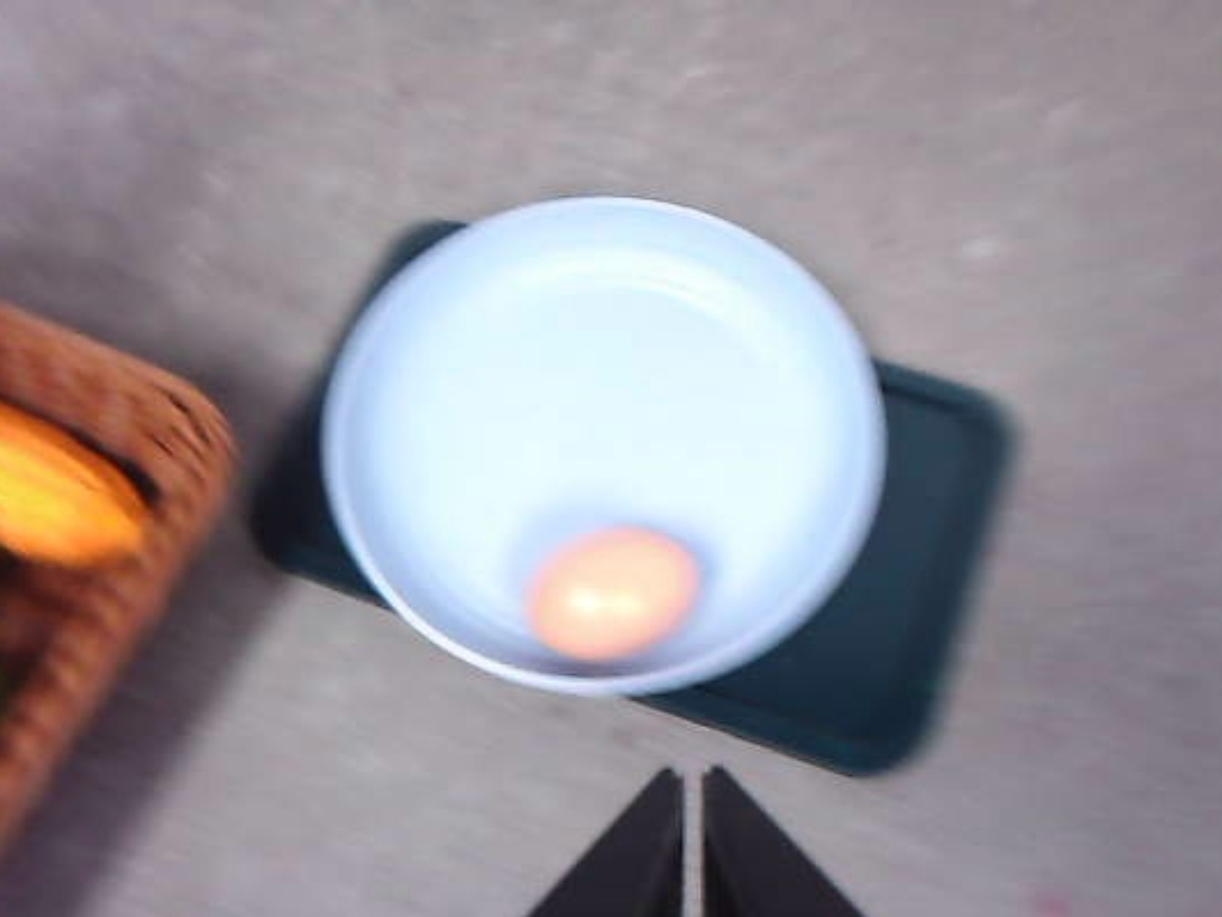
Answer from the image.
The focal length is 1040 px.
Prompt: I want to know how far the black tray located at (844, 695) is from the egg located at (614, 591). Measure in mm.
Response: 99

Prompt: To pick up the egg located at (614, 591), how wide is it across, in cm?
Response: 4.3

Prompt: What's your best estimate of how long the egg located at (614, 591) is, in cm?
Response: 6.2

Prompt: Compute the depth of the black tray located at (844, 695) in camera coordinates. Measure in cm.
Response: 38.6

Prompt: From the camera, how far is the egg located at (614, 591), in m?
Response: 0.351

